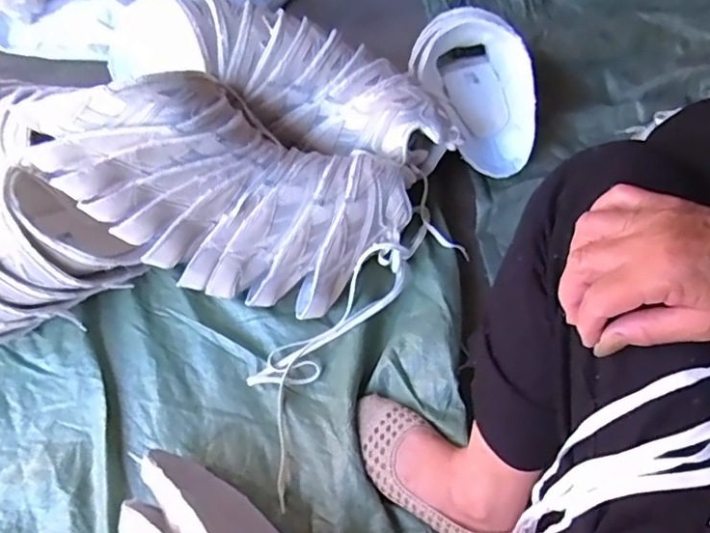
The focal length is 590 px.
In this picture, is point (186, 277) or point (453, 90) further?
point (453, 90)

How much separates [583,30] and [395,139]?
2.044ft

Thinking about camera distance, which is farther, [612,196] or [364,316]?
[364,316]

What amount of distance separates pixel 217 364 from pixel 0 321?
246 mm

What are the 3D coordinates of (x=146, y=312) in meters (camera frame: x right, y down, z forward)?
(-0.274, 0.062, 0.793)

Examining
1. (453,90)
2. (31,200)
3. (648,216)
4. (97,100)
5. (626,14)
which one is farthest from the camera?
(626,14)

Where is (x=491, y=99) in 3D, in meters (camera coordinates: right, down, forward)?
(0.220, -0.264, 0.944)

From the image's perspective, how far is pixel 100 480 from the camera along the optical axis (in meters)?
0.680

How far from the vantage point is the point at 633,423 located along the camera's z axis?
33.1 cm

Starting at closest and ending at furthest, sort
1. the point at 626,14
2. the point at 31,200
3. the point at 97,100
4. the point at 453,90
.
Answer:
the point at 97,100 → the point at 31,200 → the point at 453,90 → the point at 626,14

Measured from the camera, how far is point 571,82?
1.135m

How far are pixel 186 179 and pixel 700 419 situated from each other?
1.857 feet

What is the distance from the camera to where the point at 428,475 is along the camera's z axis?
63.4 cm

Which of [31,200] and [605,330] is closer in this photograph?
[605,330]

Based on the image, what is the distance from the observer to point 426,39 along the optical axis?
947 mm

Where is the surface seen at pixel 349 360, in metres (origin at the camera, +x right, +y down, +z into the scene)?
(-0.005, 0.121, 0.748)

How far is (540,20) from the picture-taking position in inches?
46.33

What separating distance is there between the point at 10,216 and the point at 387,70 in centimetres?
49.7

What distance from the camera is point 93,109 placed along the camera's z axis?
664mm

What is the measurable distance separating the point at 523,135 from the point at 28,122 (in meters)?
0.672

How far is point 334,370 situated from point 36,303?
1.159 feet

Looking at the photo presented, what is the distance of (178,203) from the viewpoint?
0.694m

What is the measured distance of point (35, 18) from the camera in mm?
1090
